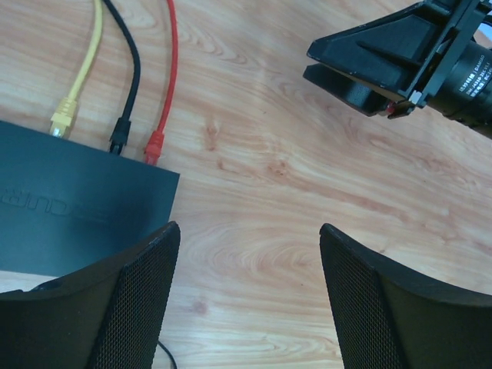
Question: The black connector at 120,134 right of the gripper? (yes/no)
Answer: No

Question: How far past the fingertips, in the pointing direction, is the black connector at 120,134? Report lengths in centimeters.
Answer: 11.3 centimeters

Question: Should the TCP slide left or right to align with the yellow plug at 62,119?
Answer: Left

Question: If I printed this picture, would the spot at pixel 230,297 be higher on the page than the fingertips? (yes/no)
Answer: No

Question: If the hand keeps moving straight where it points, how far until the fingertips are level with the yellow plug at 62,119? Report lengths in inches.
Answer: 4.2 inches

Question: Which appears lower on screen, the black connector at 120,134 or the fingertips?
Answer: The fingertips

